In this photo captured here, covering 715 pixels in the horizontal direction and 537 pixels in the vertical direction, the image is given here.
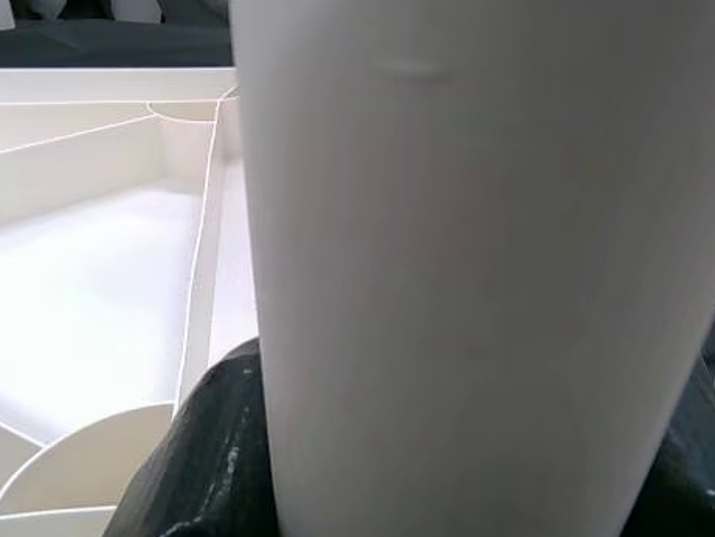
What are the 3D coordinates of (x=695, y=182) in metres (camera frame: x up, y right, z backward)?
(0.008, 0.031, -0.057)

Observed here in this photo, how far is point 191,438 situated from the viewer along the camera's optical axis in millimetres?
59

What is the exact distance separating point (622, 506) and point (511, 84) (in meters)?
0.04

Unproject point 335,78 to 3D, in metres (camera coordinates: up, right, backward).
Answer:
(0.016, -0.002, -0.053)

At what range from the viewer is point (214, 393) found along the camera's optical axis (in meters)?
0.07

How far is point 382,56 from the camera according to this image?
0.05 m

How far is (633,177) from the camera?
0.06 meters

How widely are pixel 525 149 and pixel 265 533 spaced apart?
0.143 feet

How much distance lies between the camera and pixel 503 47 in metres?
0.05

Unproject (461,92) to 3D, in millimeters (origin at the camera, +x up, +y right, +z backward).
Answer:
(15, 9, -54)

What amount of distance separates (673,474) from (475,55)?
42mm

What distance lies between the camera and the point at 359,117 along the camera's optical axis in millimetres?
55

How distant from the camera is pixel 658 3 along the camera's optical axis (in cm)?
5.0

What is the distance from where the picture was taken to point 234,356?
7.3 cm

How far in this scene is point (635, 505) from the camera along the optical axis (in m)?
0.06
